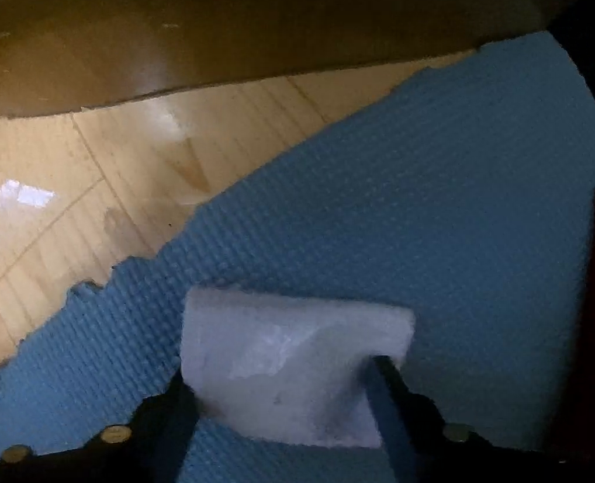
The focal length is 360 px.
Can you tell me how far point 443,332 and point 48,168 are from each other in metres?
0.176

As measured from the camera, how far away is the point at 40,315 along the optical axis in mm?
122

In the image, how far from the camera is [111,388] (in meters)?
0.113

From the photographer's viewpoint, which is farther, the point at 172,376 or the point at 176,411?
the point at 172,376

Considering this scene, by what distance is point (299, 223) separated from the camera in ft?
0.397

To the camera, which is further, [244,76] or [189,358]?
[244,76]

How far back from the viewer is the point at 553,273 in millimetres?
128

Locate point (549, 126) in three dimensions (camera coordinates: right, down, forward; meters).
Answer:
(0.117, -0.057, 0.131)

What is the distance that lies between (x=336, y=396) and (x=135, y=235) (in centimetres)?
9.4

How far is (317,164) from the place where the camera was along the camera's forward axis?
0.123 metres

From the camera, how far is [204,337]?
4.20 inches

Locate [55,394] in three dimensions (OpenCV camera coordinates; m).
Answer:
(-0.099, 0.060, 0.111)

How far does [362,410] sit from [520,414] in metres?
0.081

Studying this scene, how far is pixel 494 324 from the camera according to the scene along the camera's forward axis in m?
0.123

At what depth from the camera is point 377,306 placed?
11.4cm

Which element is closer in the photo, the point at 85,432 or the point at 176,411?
the point at 176,411

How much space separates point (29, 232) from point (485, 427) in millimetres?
215

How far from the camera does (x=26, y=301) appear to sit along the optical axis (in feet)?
0.403

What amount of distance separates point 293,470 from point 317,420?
0.027 m

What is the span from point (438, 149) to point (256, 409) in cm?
11.4

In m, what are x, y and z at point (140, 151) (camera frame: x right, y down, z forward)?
(-0.062, -0.037, 0.131)
